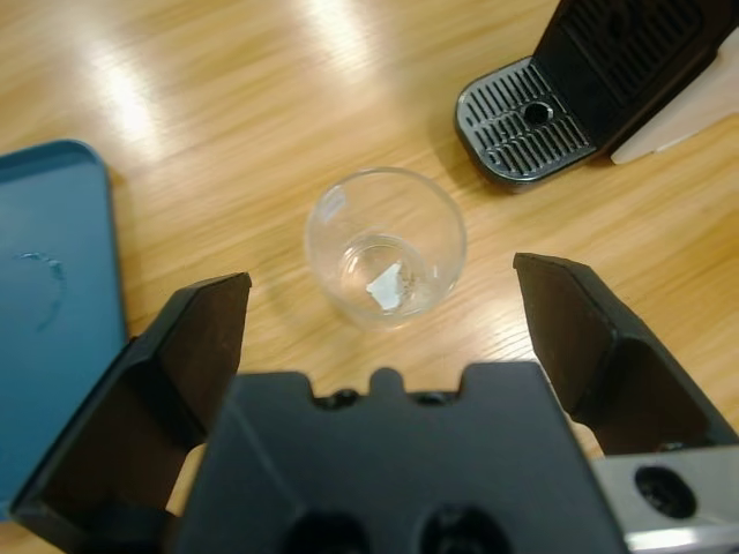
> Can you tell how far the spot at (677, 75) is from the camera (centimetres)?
about 16.6 cm
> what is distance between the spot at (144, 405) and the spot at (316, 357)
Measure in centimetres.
about 14.9 cm
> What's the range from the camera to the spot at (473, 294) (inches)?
about 9.2 in
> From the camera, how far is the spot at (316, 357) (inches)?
about 8.7 in
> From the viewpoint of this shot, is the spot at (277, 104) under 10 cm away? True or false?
false
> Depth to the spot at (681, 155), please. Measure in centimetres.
about 25.6 cm
